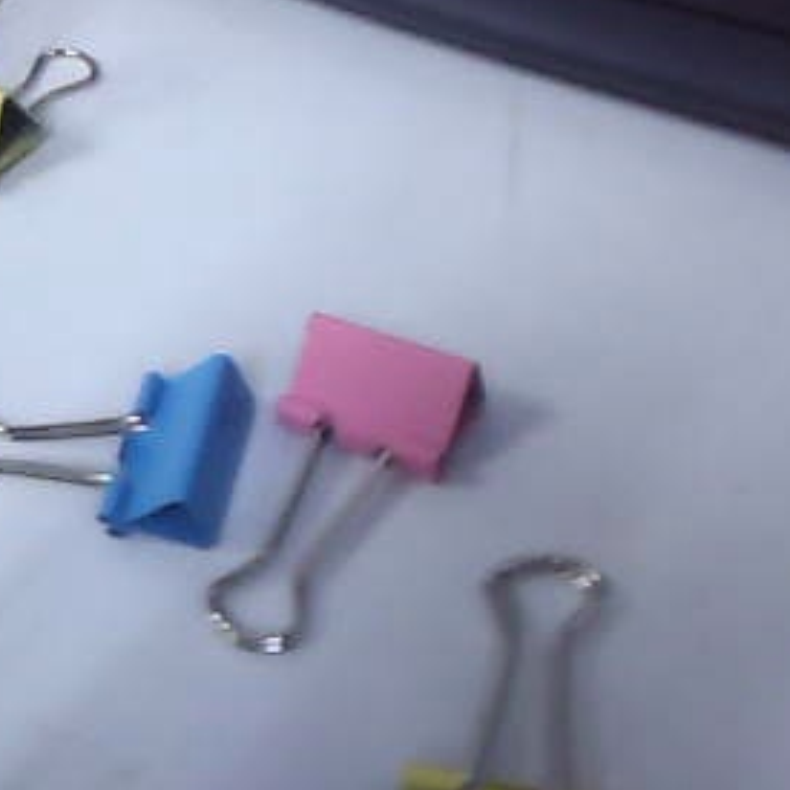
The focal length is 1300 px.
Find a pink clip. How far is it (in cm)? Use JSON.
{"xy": [389, 395], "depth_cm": 17.8}
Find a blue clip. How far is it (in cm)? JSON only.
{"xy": [185, 432], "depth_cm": 17.9}
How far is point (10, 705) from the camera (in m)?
0.17
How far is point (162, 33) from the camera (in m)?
0.24
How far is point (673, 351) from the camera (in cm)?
18.3
